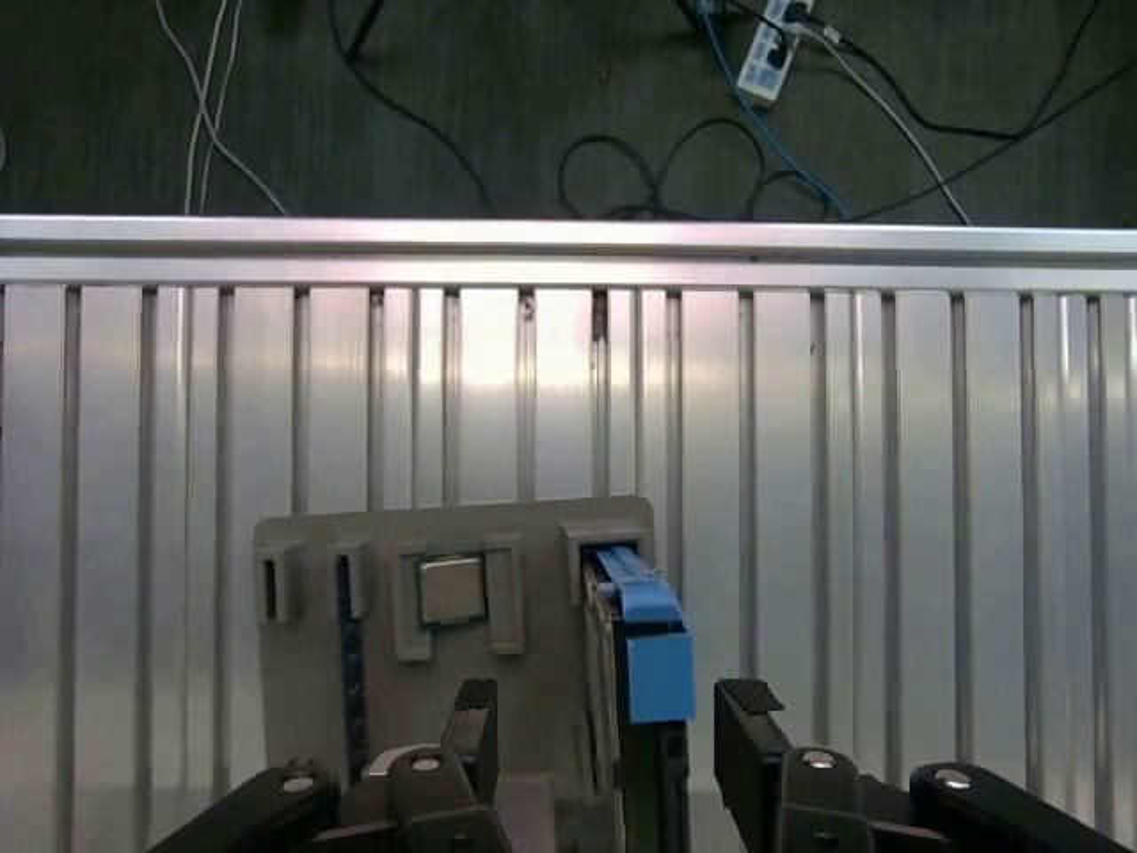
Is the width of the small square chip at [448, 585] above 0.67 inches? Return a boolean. true
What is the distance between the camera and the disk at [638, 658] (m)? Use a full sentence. The disk at [638, 658] is at a depth of 0.217 meters.
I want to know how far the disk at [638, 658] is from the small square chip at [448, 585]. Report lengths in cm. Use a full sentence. The real-world distance between the disk at [638, 658] and the small square chip at [448, 585] is approximately 16.1 centimeters.
